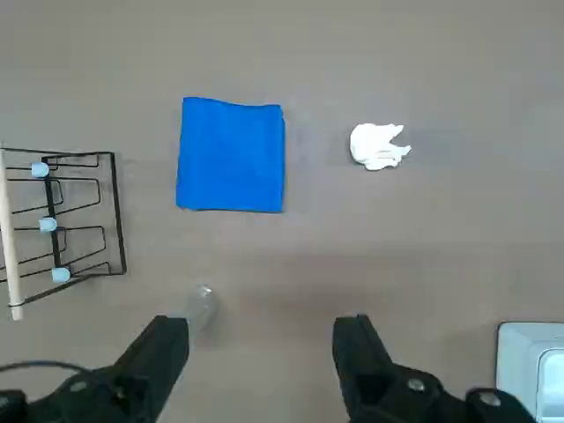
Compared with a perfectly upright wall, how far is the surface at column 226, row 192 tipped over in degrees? 87
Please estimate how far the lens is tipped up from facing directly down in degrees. 5
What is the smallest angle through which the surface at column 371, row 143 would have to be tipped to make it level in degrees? 6
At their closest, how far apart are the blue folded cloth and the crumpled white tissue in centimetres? 11
